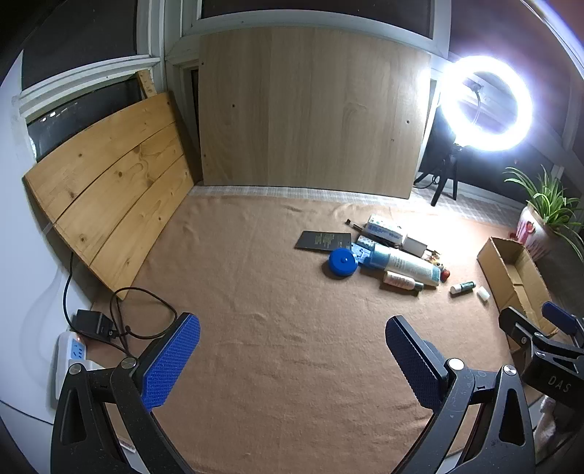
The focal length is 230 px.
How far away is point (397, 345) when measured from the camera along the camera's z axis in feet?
0.287

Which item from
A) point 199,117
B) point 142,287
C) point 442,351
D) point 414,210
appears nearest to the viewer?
point 442,351

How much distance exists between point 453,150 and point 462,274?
0.349 meters

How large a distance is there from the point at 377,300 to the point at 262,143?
0.416 metres

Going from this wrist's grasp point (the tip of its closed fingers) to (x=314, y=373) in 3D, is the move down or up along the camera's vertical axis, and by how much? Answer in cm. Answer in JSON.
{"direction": "down", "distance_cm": 12.4}

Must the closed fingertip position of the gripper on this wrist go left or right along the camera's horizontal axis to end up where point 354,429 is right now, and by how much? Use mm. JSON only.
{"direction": "right", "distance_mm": 75}

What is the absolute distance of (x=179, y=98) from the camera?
44.9cm

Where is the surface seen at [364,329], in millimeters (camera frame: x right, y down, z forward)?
(103, 116, 297)

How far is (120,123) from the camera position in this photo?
0.919ft

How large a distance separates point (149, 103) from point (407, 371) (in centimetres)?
60.0

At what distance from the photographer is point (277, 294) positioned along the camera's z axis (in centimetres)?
33.5

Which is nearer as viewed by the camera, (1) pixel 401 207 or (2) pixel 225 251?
(2) pixel 225 251

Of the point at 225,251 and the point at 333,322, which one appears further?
the point at 225,251

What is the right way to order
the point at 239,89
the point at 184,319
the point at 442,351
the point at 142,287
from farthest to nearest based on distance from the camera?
1. the point at 239,89
2. the point at 142,287
3. the point at 442,351
4. the point at 184,319

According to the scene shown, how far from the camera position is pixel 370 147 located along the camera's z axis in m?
0.477

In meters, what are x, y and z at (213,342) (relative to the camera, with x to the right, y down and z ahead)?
(-0.108, 0.128, 0.274)

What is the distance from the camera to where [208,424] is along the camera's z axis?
0.194 m

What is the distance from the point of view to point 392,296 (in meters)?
0.335

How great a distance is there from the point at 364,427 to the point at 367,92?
2.007 ft

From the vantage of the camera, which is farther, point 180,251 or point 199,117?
point 199,117

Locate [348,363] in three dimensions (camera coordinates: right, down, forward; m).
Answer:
(0.073, 0.151, 0.262)

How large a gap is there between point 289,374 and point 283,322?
3.01 inches

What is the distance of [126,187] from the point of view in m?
0.319

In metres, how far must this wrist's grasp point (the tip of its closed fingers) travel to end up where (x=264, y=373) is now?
0.175

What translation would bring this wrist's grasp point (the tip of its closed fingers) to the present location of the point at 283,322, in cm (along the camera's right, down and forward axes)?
(-1.3, 6.8, 17.2)

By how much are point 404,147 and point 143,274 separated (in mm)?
637

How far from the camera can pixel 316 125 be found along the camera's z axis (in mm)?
457
